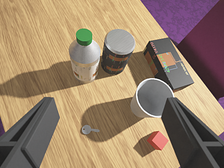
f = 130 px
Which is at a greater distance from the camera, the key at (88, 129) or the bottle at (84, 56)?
the key
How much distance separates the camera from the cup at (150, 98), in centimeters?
37.5 cm
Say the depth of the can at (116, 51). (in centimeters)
30.2 cm
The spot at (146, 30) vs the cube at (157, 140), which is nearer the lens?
the cube at (157, 140)
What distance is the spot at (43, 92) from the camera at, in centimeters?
34.9 cm
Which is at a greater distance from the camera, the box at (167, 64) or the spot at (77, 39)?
the box at (167, 64)
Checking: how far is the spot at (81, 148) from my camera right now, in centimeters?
31.3 cm
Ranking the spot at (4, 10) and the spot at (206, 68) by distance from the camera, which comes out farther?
the spot at (206, 68)
